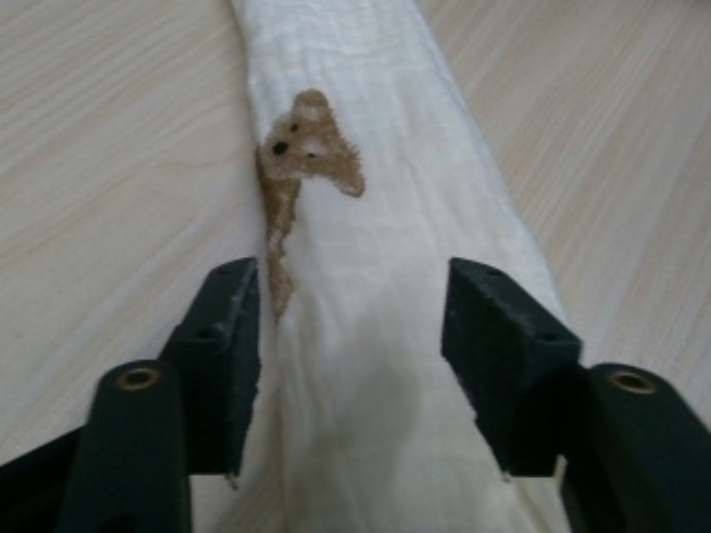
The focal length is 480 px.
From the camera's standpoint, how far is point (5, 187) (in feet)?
0.484

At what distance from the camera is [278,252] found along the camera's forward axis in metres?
0.148

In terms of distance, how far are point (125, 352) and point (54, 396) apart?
2.1 centimetres

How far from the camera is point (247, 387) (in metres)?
0.082

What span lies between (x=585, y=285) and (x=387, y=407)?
0.085 metres

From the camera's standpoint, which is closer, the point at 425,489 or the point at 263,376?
the point at 425,489

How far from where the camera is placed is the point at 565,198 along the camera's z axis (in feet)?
0.582

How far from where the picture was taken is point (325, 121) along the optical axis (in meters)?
0.170

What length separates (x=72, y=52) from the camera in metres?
0.179

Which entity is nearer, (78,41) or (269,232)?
(269,232)

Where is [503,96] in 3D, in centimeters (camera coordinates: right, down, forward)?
(5.8, -6.8, 19.8)

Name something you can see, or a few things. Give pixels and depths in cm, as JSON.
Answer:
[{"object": "cloth", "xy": [374, 276], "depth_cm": 14.0}]

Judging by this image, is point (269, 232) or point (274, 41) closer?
point (269, 232)

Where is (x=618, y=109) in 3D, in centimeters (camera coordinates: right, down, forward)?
(10.5, -6.3, 20.3)

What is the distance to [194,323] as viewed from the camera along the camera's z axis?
0.074 m

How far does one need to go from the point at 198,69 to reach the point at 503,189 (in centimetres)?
12.3

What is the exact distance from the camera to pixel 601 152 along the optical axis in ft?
0.625

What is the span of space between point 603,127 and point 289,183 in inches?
5.01
